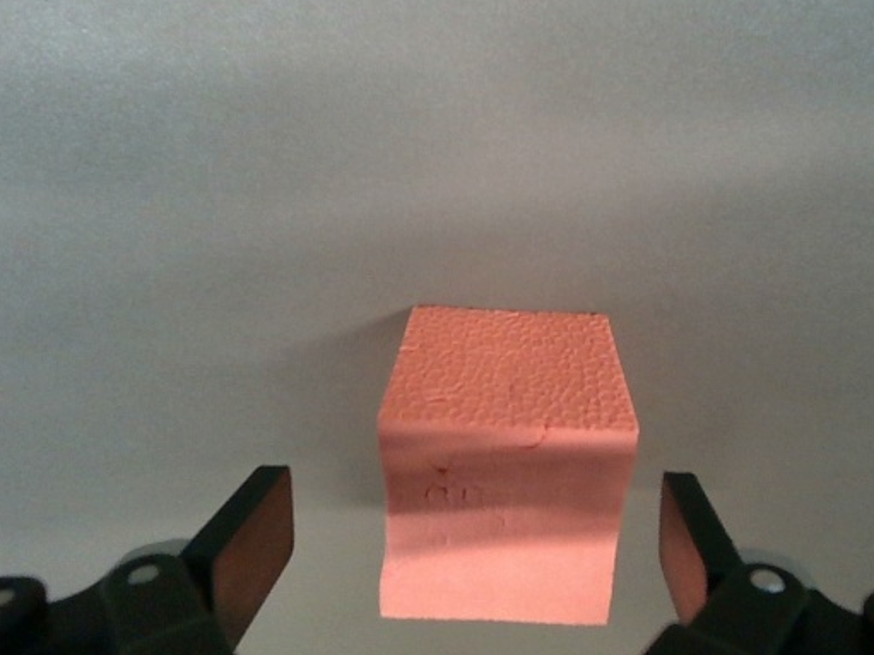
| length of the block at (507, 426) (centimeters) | 8.0 |
